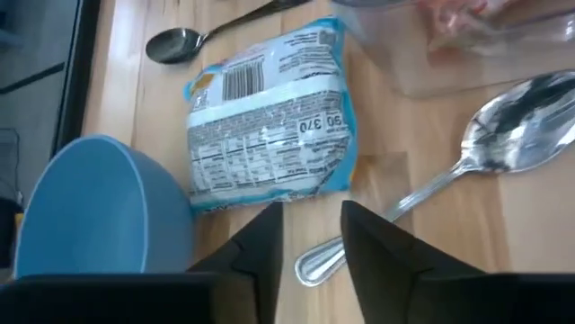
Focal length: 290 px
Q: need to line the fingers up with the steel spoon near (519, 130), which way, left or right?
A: right
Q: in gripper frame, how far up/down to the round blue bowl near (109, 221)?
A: down 81 mm
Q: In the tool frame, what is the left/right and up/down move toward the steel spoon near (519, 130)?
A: right 103 mm, up 23 mm
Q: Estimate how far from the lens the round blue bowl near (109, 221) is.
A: roughly 258 mm
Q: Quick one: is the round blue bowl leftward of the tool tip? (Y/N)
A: Y
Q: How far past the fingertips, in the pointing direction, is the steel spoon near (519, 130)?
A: roughly 43 mm
